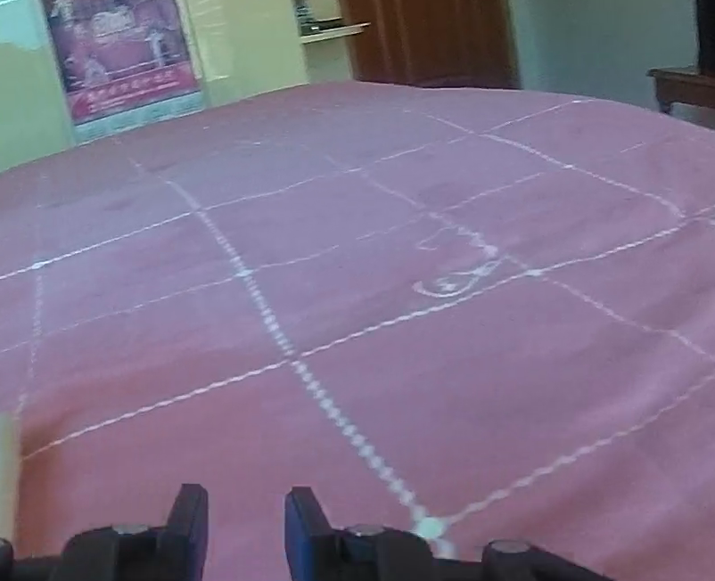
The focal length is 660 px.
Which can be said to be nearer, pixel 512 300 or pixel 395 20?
pixel 512 300

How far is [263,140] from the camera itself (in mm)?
841

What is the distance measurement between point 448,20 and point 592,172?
2364 mm

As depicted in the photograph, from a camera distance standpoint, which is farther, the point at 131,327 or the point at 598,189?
the point at 598,189

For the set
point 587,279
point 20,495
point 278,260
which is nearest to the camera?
point 20,495

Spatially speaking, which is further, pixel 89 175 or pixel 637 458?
pixel 89 175

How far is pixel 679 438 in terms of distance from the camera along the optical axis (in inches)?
8.59

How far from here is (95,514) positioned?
227 mm

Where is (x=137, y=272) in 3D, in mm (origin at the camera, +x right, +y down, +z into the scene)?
(-161, -15, 474)

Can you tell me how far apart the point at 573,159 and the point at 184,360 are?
1.307ft

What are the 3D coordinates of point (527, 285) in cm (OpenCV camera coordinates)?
(9.3, -0.4, 35.5)

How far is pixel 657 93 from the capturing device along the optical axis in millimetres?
1735

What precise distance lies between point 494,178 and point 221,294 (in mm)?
258

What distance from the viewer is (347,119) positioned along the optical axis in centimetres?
86.5

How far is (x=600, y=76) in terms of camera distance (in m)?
2.521

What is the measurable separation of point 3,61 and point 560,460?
187.2 centimetres

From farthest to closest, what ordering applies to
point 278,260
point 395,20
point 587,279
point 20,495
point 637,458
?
point 395,20 > point 278,260 > point 587,279 > point 20,495 > point 637,458

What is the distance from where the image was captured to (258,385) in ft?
0.984

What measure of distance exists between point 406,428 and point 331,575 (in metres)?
0.158

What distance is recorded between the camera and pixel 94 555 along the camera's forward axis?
0.264 ft

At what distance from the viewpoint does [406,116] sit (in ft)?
2.702

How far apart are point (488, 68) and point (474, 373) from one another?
9.036ft

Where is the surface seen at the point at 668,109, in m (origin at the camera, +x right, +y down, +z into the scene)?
(0.908, -0.529, 1.731)
